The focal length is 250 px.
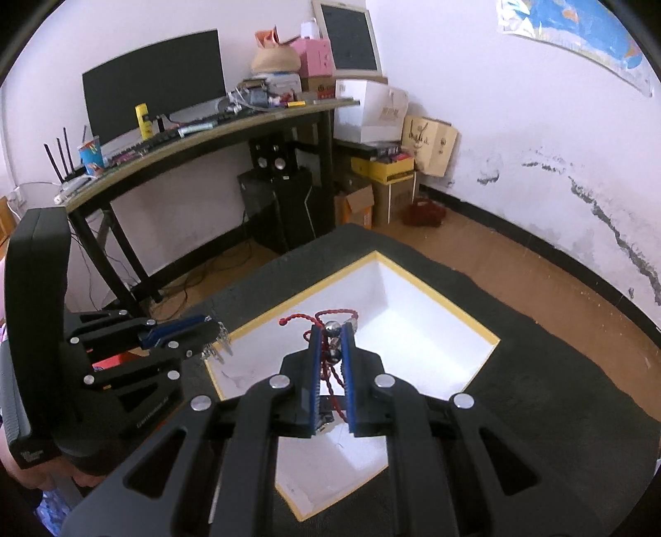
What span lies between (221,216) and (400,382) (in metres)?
1.395

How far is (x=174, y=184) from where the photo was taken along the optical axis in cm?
100.1

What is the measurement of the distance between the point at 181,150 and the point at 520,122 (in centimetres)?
154.2

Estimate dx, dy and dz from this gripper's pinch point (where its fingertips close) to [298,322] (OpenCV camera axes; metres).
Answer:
(-0.055, 0.044, 0.250)

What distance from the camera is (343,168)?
1411 millimetres

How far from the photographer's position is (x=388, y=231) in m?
1.416

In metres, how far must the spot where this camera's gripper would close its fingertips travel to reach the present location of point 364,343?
0.293

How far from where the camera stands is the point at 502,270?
112.0 centimetres

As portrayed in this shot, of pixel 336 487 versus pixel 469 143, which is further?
pixel 469 143

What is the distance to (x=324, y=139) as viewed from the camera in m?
0.856

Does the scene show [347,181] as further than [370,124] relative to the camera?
Yes

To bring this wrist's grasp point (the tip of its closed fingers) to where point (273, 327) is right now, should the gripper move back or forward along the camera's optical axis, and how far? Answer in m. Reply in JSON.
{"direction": "forward", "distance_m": 0.221}

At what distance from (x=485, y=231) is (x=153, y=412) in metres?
1.697

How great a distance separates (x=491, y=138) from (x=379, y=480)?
1.587m

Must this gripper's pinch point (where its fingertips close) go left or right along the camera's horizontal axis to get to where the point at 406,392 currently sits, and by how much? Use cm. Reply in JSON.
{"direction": "right", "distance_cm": 2.2}

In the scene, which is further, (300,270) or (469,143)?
(469,143)

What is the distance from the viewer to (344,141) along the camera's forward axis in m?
1.199

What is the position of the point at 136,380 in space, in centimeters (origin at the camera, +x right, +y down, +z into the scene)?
(-10.7, 6.0, 9.6)

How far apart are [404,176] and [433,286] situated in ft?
3.173

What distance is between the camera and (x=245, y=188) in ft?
3.821

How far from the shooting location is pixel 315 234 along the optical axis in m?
1.282

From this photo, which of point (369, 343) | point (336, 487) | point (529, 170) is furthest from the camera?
point (529, 170)

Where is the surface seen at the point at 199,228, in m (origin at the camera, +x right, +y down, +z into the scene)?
(-0.724, -0.228, 1.213)

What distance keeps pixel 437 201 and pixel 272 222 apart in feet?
3.769

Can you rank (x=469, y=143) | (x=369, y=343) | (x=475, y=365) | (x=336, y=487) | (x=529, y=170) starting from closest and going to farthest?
1. (x=336, y=487)
2. (x=475, y=365)
3. (x=369, y=343)
4. (x=529, y=170)
5. (x=469, y=143)

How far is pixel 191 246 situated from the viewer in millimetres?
1231

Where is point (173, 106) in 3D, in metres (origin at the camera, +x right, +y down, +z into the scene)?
(-0.645, -0.663, 0.702)
